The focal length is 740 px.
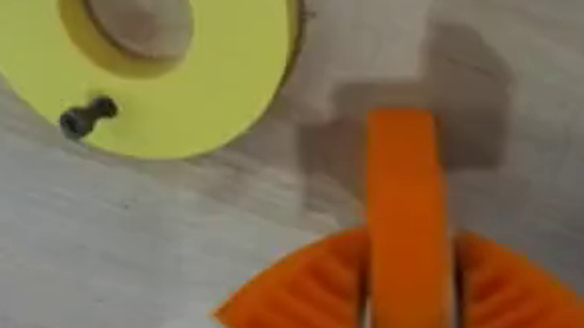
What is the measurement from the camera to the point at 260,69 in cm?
20.8

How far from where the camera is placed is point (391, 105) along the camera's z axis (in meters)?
0.223

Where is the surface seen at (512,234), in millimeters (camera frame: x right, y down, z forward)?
(74, 24, 239)

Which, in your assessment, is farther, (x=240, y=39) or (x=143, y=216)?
(x=143, y=216)

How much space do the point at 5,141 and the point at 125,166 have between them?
40mm

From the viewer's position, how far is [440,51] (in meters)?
0.213

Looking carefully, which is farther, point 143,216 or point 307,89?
point 143,216

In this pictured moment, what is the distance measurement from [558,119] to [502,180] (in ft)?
0.088

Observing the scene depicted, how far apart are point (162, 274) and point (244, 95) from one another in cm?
9.1

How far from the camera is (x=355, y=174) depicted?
23.8 centimetres

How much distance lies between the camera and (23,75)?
0.732ft

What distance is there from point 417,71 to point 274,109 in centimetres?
4.6

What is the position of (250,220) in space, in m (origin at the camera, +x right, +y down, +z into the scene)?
(-0.014, 0.019, 0.255)

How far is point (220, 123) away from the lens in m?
0.219

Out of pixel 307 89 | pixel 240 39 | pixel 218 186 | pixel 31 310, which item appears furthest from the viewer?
pixel 31 310

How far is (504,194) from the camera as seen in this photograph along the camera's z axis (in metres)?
0.232

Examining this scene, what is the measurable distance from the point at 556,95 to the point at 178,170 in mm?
123

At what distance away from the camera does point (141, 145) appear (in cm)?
22.8

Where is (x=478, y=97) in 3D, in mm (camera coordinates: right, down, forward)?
(56, -20, 218)

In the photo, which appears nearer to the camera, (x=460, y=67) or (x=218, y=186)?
(x=460, y=67)

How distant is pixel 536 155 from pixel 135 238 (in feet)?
0.461

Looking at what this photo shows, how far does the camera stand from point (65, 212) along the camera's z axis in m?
0.266

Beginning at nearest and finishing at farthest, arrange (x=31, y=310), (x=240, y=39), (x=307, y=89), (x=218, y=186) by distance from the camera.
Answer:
1. (x=240, y=39)
2. (x=307, y=89)
3. (x=218, y=186)
4. (x=31, y=310)
